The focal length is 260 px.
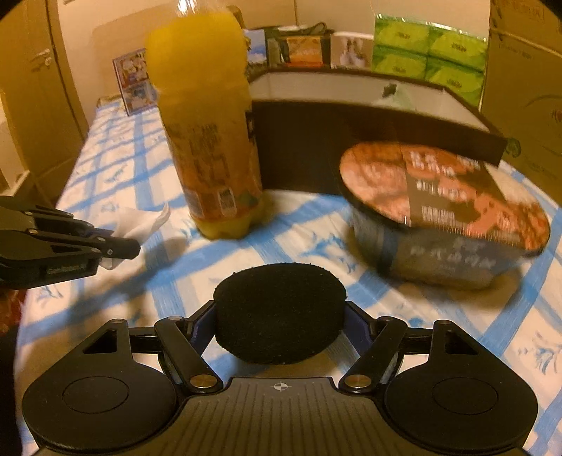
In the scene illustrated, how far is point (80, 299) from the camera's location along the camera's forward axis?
0.225 meters

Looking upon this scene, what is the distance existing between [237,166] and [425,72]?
0.497 meters

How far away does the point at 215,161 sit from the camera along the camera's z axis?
0.703 feet

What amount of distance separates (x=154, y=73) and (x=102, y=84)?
1.585m

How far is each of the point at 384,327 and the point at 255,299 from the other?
7.0 cm

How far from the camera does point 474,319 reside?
183mm

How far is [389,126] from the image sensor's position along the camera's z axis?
228 mm

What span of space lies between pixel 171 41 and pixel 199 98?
0.057 meters

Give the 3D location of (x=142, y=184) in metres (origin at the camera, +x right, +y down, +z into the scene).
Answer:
(-0.219, -0.093, 0.370)

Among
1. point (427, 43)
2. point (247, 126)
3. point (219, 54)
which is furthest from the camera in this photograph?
point (427, 43)

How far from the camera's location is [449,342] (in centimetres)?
7.3

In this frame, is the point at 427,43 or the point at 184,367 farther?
the point at 427,43

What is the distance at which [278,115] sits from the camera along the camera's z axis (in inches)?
9.70

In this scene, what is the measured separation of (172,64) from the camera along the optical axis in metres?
0.157

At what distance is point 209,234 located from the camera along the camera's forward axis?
276 mm

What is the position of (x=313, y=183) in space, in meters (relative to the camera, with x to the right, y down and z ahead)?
(0.039, -0.069, 0.305)

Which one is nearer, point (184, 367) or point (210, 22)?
point (184, 367)

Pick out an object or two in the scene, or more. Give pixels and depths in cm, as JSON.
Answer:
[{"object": "sealed instant bowl", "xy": [446, 218], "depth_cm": 15.2}, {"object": "blue-checked tablecloth", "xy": [301, 224], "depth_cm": 28.2}, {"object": "open dark box", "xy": [351, 140], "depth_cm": 25.0}]
